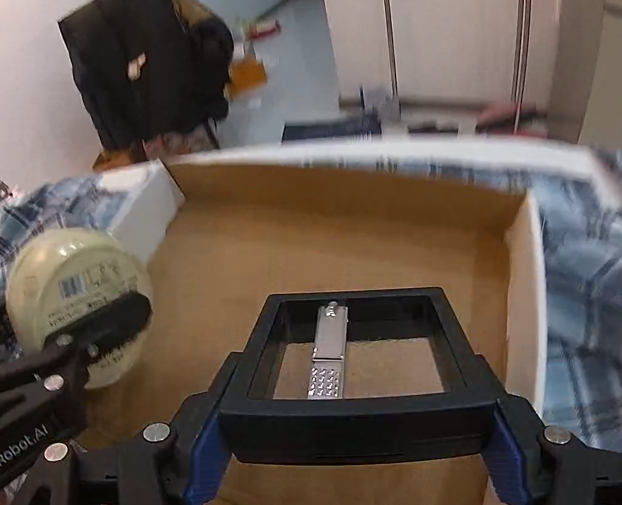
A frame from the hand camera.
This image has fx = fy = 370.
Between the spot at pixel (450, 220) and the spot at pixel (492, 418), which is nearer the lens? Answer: the spot at pixel (492, 418)
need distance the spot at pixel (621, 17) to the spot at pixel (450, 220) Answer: about 1.007 metres
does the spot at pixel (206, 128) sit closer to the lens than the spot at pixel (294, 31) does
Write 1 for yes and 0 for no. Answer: 1
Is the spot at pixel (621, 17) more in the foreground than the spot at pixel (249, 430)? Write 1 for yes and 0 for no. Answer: 0
